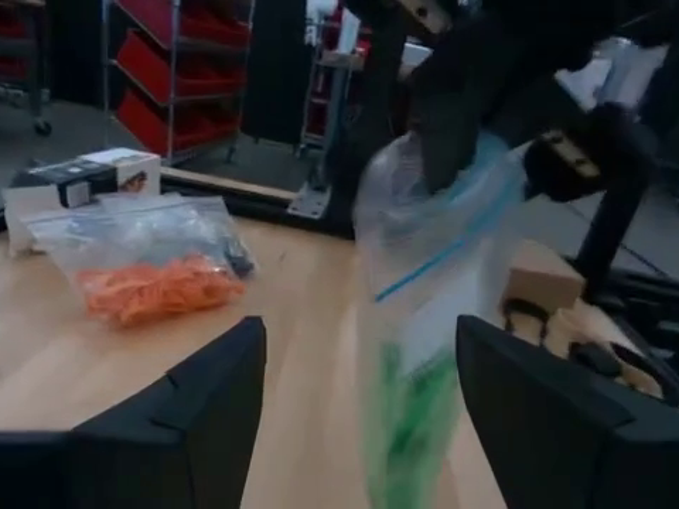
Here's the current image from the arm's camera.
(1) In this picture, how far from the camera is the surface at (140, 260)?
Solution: 0.42 m or so.
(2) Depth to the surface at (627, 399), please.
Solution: Close to 0.07 m.
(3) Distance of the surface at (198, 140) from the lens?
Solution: Estimated at 3.38 m.
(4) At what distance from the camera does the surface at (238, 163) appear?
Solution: That's 3.66 m.
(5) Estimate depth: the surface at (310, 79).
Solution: About 3.87 m from the camera.
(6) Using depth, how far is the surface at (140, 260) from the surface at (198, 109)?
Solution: ~3.26 m
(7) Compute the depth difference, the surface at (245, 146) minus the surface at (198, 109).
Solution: by 0.80 m
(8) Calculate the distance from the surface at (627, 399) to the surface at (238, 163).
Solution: 3.77 m or so.
